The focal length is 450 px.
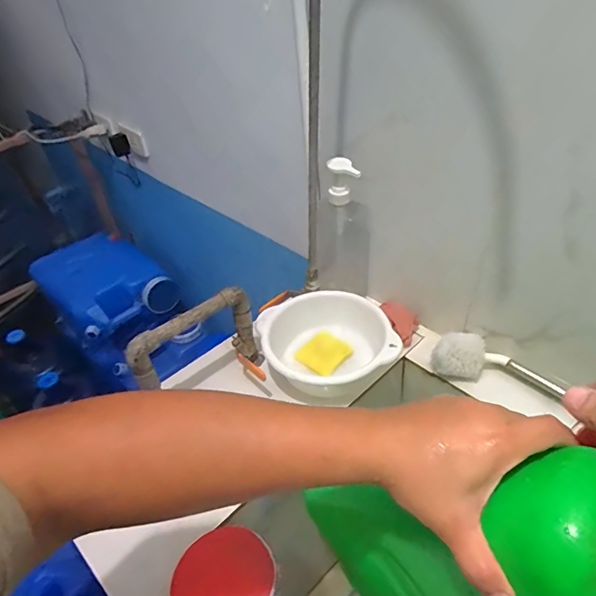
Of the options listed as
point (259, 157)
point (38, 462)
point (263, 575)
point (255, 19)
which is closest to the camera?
point (38, 462)

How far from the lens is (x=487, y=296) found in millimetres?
685

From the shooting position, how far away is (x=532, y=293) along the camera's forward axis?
623 millimetres

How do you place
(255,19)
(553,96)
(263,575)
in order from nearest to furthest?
1. (263,575)
2. (553,96)
3. (255,19)

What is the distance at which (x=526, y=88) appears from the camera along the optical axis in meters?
0.533

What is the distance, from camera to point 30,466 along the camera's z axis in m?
0.252

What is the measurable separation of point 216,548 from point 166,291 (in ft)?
3.596

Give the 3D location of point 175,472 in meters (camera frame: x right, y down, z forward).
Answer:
(-0.077, 0.111, 0.278)

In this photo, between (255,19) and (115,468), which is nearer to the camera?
(115,468)

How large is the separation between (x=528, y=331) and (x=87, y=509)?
61.1 cm

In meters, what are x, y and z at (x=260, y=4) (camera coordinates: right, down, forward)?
(-0.094, -0.778, 1.287)

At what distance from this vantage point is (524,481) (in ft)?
0.933

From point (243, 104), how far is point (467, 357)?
1291 mm

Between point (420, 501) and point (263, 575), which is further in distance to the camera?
point (263, 575)

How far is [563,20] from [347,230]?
39.1cm

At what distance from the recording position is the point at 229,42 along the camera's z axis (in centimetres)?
143.4

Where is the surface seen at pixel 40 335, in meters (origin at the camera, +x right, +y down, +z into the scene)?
(-0.928, 0.146, 1.679)

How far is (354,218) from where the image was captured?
0.750 metres

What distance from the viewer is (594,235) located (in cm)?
54.8

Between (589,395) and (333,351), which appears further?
(333,351)

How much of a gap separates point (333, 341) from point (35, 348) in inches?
54.26

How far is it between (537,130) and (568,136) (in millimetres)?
37

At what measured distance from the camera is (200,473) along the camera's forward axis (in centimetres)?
28.1
